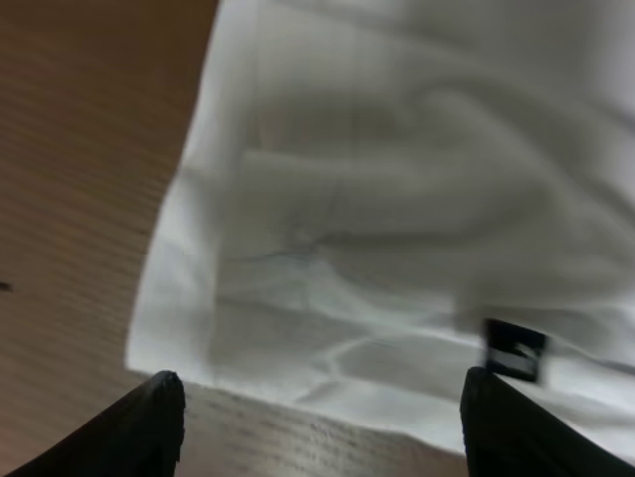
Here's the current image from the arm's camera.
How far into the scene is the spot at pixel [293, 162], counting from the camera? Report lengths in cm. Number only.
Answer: 12.2
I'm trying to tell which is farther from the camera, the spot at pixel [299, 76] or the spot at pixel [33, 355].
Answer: spot at pixel [33, 355]
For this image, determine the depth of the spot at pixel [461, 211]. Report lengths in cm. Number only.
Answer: 12.3
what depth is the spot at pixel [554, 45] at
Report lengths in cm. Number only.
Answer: 11.3
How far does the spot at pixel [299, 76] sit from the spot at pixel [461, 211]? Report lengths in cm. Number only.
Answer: 5.9
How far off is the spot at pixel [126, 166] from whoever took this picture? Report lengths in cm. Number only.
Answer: 12.5
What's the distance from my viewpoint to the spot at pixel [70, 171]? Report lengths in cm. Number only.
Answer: 12.6
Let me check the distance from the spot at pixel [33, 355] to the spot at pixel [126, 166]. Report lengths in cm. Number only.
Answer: 7.2
